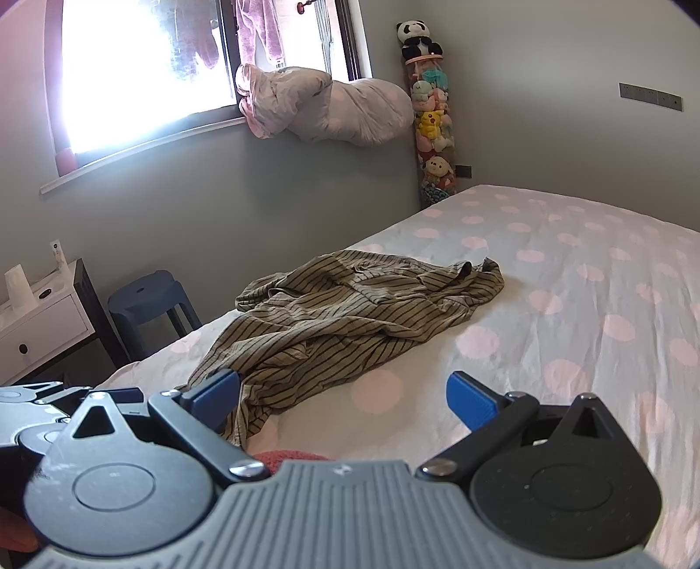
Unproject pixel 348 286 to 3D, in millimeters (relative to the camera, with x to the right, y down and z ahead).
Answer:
(5, -30, 631)

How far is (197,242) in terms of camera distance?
4.409 ft

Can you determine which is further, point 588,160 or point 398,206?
point 398,206

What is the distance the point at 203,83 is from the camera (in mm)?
1225

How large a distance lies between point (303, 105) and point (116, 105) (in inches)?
33.68

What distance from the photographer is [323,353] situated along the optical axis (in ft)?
1.582

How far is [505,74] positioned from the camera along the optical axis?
1416mm

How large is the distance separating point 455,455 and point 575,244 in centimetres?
84.3

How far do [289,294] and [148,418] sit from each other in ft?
1.825

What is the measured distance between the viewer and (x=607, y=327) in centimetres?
43.2

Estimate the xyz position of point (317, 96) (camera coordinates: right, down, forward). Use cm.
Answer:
(-12.1, -89.6, 125.0)

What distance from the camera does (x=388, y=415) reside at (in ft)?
1.376

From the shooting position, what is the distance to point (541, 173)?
1.577 m

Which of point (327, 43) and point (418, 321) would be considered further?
point (327, 43)

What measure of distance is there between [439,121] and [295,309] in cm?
172.4

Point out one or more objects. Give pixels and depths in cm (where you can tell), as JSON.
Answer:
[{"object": "bed", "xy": [590, 284], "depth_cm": 54.0}, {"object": "white cabinet", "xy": [39, 315]}, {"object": "dark blue stool", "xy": [148, 297], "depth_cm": 95.4}]

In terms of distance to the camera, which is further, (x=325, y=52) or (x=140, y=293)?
(x=325, y=52)

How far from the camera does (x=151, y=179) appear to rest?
1.129 meters
